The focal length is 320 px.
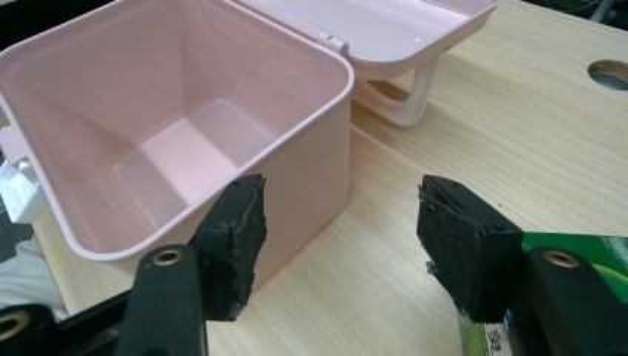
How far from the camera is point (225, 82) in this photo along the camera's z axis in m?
0.337

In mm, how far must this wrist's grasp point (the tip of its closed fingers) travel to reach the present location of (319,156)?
73

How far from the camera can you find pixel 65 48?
0.797 feet

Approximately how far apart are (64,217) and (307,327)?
157 mm

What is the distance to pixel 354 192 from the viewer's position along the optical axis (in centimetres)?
27.8

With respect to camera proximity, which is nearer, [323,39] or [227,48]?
[323,39]

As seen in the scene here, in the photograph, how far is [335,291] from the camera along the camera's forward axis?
231 mm

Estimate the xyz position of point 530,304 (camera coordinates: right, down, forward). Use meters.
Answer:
(0.044, 0.026, 0.065)

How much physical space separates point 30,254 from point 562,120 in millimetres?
577

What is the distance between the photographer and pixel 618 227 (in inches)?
9.36

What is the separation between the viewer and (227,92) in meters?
0.351

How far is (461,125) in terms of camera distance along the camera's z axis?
1.015 ft

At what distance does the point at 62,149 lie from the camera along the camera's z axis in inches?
10.34

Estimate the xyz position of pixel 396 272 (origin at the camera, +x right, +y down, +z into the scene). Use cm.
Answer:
(6.0, 6.9, 23.5)

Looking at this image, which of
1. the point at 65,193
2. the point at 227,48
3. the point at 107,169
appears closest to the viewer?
the point at 65,193

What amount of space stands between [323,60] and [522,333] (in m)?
0.164

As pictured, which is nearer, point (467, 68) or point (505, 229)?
point (505, 229)

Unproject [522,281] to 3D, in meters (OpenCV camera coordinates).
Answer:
(0.045, 0.022, 0.068)

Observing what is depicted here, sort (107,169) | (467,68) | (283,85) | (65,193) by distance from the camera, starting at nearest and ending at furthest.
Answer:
1. (65,193)
2. (283,85)
3. (107,169)
4. (467,68)

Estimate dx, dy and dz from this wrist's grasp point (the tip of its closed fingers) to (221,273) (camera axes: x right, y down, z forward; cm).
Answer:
(-3.1, 1.6, -3.6)

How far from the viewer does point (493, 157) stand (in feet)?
0.932

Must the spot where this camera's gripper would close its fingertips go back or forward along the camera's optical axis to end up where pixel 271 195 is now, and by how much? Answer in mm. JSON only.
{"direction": "forward", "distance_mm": 58}

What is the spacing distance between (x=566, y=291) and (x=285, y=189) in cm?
13.5

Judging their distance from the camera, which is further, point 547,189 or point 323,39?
point 547,189

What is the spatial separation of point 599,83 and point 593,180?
0.466 ft

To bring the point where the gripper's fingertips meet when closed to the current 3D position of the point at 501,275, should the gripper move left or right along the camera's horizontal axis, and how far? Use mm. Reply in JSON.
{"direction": "right", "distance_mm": 34}

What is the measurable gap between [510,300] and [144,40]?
0.318 meters
